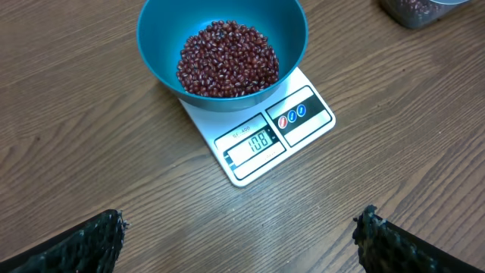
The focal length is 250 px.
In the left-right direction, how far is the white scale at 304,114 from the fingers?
7.5 cm right
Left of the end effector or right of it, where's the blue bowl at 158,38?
Left
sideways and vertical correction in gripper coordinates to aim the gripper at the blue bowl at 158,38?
9.1 cm left, 5.2 cm up
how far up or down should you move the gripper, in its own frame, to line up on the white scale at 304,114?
3.6 cm down
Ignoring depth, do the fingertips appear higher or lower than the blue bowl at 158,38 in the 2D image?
Lower
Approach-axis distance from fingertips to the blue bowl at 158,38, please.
21.1 cm
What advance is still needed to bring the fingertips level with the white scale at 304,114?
21.5 cm
